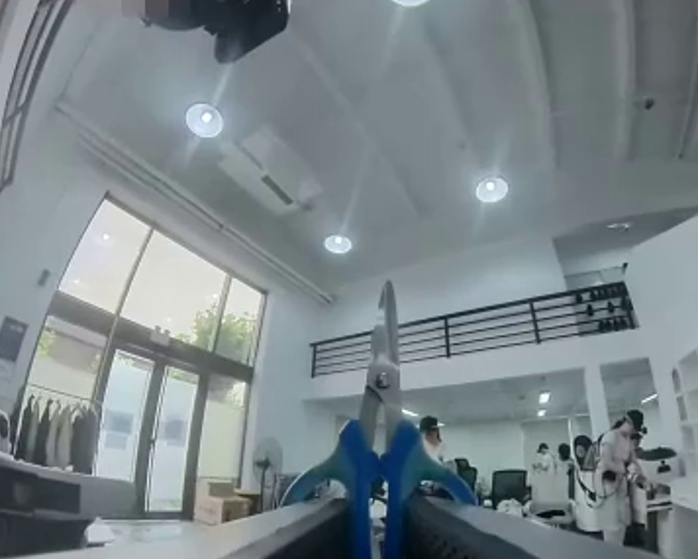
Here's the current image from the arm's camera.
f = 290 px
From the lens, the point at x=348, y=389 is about 5.38 m away.
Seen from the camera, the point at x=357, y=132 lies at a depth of 4.88 m.
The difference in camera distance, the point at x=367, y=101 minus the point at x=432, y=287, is -1.15 m.
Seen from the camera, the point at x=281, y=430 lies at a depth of 5.03 m.
